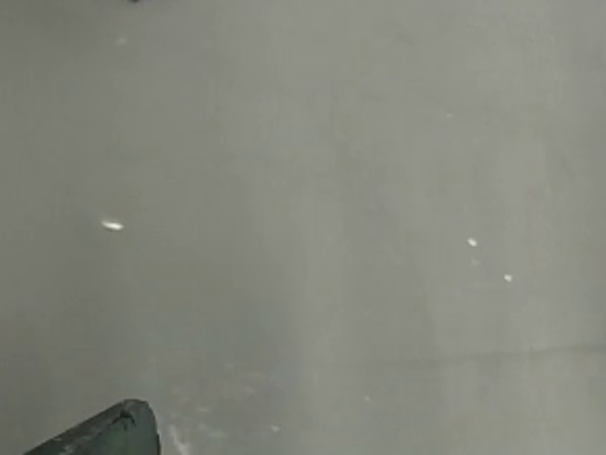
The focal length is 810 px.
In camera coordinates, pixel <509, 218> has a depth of 0.296 meters.
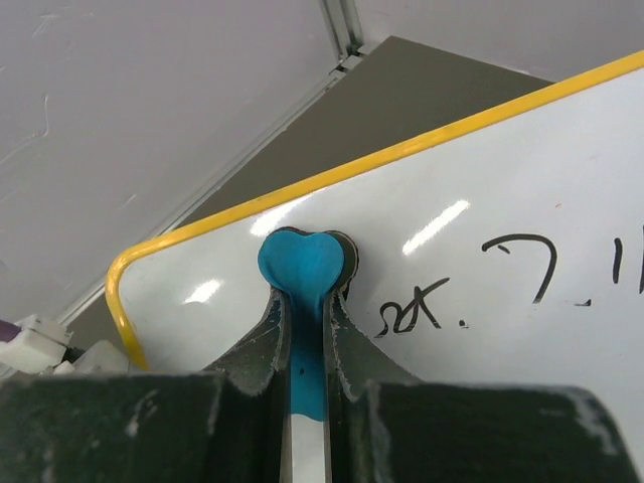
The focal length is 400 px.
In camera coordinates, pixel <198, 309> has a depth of 0.165 meters.
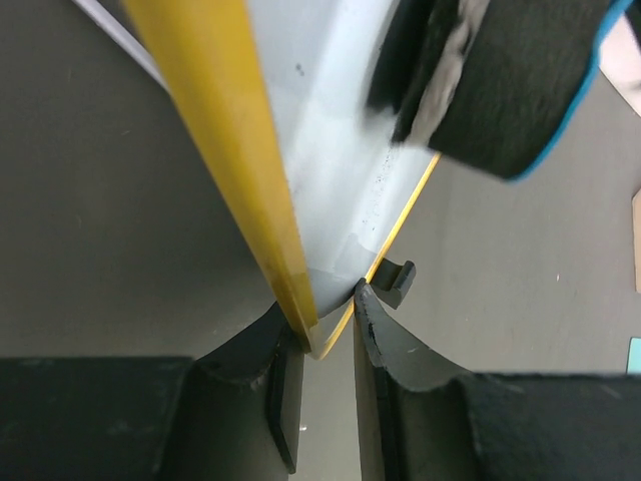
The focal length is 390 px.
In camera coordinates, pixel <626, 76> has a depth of 0.375 meters.
